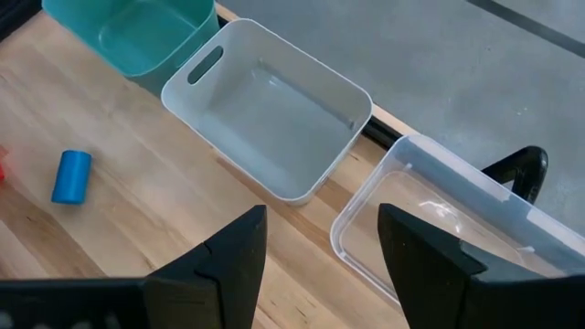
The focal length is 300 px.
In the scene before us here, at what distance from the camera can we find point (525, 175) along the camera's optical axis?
30.5cm

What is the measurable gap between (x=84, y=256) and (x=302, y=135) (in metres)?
0.294

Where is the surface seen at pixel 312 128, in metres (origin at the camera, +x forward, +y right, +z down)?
(0.377, 0.018, -0.047)

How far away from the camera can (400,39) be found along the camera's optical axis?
144.0 cm

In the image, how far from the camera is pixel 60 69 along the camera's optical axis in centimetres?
42.7

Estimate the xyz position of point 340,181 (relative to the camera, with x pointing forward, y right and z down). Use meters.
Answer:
(0.357, 0.051, 0.019)

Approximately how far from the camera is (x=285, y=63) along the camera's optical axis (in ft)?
1.180

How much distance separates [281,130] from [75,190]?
0.257 meters

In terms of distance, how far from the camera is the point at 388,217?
0.310ft

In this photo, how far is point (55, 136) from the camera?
39.3 cm

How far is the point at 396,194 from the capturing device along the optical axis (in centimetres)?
34.6

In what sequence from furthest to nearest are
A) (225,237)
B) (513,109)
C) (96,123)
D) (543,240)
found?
(513,109) → (96,123) → (543,240) → (225,237)

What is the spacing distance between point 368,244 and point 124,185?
0.306 metres

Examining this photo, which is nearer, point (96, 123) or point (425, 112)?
point (96, 123)

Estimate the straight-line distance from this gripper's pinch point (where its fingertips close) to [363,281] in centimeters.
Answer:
24.9

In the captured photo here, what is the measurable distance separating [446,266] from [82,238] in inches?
16.12

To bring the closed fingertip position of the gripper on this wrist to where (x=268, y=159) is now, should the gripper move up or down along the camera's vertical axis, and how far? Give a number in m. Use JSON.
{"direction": "up", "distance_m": 0.026}

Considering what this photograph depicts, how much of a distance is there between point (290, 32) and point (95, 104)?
1241mm

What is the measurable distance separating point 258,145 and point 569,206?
1379 mm

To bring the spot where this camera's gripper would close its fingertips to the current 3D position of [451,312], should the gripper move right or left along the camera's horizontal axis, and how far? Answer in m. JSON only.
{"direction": "right", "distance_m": 0.023}

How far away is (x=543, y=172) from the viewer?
290mm

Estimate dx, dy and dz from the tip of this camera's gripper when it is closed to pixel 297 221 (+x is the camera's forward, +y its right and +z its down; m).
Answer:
(0.237, -0.011, 0.047)

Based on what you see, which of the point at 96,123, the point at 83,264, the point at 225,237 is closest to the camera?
the point at 225,237

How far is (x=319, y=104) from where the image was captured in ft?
1.252

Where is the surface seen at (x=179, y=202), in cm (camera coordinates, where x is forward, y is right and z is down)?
(35.7, -14.3, 4.5)

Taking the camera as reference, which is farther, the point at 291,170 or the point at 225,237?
the point at 291,170

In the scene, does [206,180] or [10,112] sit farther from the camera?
[10,112]
